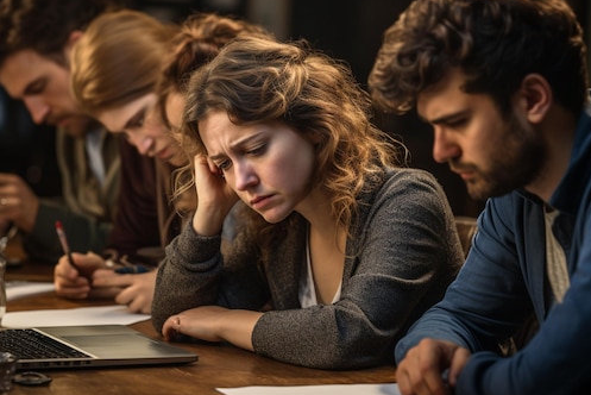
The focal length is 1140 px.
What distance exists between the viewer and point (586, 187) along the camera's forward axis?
5.23ft

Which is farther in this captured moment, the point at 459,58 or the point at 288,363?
the point at 288,363

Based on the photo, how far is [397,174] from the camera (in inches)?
85.4

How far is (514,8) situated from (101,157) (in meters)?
2.59

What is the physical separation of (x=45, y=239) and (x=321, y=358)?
6.32ft

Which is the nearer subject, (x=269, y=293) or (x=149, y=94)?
(x=269, y=293)

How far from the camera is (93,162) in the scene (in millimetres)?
4071

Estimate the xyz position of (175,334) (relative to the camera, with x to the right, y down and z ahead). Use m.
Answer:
(-0.24, 0.27, 2.25)

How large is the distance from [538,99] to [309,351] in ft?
2.05

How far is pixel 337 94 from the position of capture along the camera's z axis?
7.27 ft

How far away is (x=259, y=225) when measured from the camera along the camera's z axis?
2303 mm

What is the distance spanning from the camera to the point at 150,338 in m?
2.19

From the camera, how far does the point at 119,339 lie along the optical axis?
7.05 ft

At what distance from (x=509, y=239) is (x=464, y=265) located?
117 millimetres

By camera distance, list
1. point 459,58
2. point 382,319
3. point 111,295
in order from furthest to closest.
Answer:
point 111,295 > point 382,319 > point 459,58

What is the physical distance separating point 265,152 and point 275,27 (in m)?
4.84

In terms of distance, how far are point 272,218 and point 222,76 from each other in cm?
28

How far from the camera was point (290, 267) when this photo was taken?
89.5 inches

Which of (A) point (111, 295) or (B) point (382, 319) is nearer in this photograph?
(B) point (382, 319)

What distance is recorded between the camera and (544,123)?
5.31ft

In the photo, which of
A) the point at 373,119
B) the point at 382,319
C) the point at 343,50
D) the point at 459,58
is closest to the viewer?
the point at 459,58

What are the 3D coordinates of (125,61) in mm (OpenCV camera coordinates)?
(-462, -370, 3096)

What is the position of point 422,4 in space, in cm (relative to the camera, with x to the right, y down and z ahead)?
(19, -28, 167)
